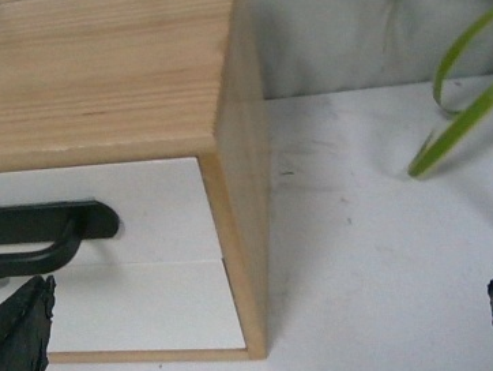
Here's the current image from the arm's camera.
| camera-to-drawer seen at (161, 202) distance | 28.8 cm |
| the drawer seen at (161, 202) lateral position vs fingertips | left: 3.3 cm |
